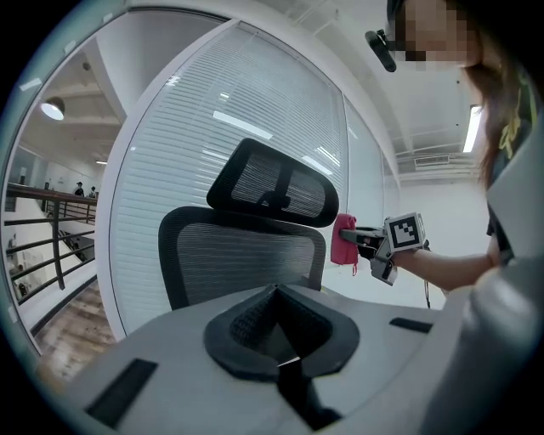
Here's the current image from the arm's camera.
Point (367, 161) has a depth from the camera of 41.6 in.
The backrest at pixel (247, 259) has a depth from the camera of 13.0 in.
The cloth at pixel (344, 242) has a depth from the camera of 12.5 in.
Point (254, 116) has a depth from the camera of 17.3 in.
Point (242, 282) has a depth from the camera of 12.2 in.
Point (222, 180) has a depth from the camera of 8.3 in.
